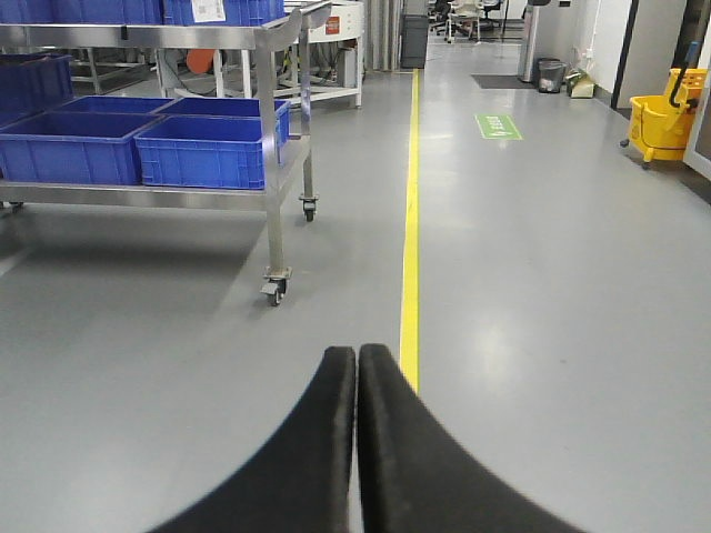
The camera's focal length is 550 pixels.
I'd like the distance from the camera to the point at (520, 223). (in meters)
2.58

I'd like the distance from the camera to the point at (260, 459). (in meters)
0.08

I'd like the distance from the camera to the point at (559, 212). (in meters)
2.71

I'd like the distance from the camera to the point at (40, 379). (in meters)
1.43

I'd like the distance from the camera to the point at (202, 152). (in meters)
1.82

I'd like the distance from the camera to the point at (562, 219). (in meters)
2.62

